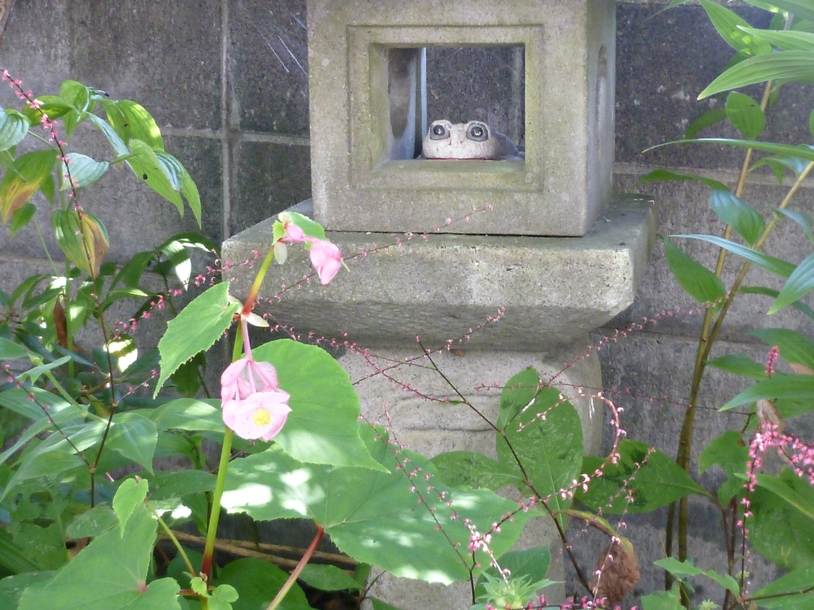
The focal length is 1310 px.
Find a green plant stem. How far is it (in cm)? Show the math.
Pixel: (696, 377)
Endpoints: (664, 585), (770, 80)
Size in the image = √((770 - 664)² + (585 - 80)²) = 516 px
True size ≈ 57.5 cm
Depth = focal length × true size / size in the image = 1310 × 57.5 / 516 = 146.0 cm
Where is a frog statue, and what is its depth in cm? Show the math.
Pixel: (468, 142)
Endpoints: (424, 137), (522, 153)
Size in the image = √((522 - 424)² + (153 - 137)²) = 99 px
True size ≈ 10.2 cm
Depth = focal length × true size / size in the image = 1310 × 10.2 / 99 = 135.0 cm
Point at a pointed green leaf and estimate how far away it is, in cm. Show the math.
Pixel: (376, 509)
Endpoints: (227, 475), (515, 538)
Size in the image = √((515 - 227)² + (538 - 475)²) = 295 px
True size ≈ 22.2 cm
Depth = focal length × true size / size in the image = 1310 × 22.2 / 295 = 98.6 cm
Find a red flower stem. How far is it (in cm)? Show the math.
Pixel: (216, 505)
Endpoints: (207, 583), (228, 428)
Size in the image = √((228 - 207)² + (583 - 428)²) = 156 px
True size ≈ 9.9 cm
Depth = focal length × true size / size in the image = 1310 × 9.9 / 156 = 83.1 cm
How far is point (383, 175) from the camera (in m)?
1.263
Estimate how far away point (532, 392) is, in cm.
126.4
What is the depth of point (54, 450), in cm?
101.0
